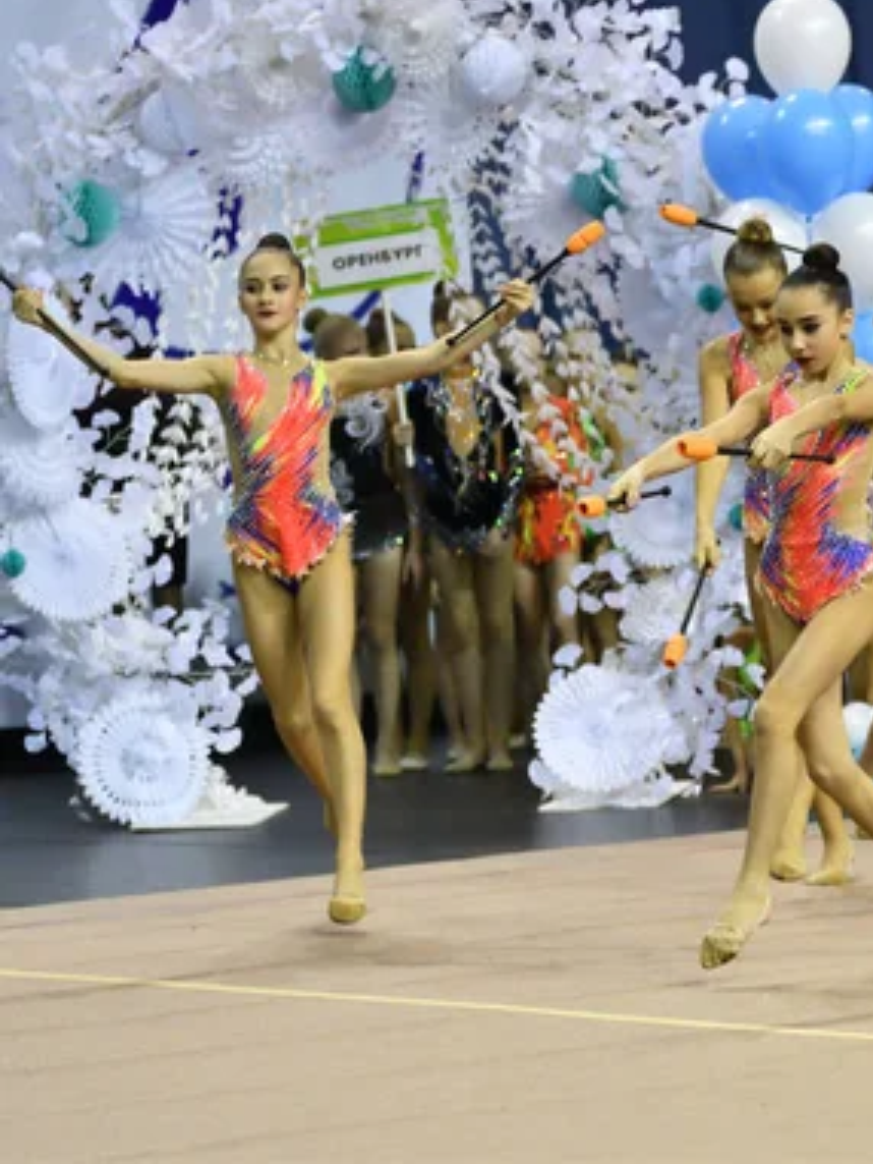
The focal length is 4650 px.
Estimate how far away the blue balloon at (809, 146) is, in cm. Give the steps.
Edges: (809, 90), (809, 215)
Physical span ≈ 39.1 cm
Span in the image = 215 - 90 = 125 px
Depth = focal length × physical span / span in the image = 4650 × 39.1 / 125 = 1454.5 cm
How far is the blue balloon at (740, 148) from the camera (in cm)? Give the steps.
Edges: (737, 98), (735, 201)
Physical span ≈ 32.4 cm
Span in the image = √((737 - 735)² + (201 - 98)²) = 103 px
Depth = focal length × physical span / span in the image = 4650 × 32.4 / 103 = 1462.7 cm
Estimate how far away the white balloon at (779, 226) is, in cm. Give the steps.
Edges: (712, 240), (809, 240)
Physical span ≈ 30.2 cm
Span in the image = 809 - 712 = 97 px
Depth = focal length × physical span / span in the image = 4650 × 30.2 / 97 = 1447.7 cm
